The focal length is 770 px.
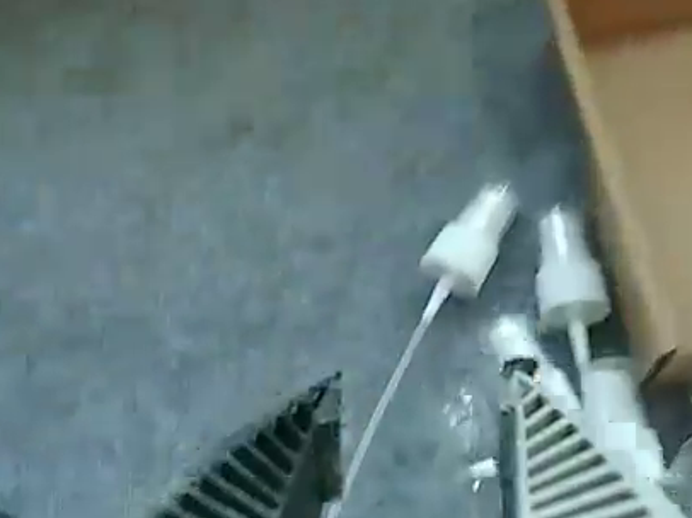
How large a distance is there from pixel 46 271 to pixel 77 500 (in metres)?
0.09

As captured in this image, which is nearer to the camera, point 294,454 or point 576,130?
point 294,454

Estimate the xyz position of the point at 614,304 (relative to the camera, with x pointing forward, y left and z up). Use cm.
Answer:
(26.4, -9.3, -1.6)

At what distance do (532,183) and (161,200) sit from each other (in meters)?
0.15

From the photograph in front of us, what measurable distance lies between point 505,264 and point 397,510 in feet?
0.31

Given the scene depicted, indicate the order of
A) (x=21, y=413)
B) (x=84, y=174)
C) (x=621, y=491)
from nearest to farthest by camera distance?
(x=621, y=491) < (x=21, y=413) < (x=84, y=174)

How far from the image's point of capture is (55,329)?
302 millimetres

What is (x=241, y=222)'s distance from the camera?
0.31 metres

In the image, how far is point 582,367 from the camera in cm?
24.7

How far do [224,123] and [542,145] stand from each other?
0.13 m

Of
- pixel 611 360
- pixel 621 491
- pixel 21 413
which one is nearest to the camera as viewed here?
pixel 621 491

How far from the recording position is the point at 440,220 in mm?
291

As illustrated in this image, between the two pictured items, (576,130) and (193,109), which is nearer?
(576,130)

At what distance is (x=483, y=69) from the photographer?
0.32 m

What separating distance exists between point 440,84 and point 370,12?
0.05m

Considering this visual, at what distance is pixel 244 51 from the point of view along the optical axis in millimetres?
343

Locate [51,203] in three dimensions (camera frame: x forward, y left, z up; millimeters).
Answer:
(328, 123, 23)

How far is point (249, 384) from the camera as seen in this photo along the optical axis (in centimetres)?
27.8

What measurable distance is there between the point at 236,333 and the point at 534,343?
10.9cm

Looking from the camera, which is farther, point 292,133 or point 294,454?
point 292,133

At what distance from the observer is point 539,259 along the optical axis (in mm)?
275

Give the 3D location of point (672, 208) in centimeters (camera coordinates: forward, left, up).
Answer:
(27.6, -11.7, 1.8)

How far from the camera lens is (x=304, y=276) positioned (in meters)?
0.29
